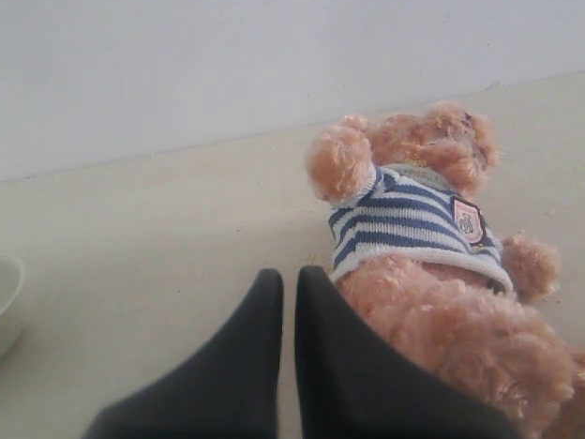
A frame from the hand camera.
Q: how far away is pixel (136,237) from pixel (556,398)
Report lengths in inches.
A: 17.0 in
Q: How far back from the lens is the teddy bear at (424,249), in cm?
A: 30.0 cm
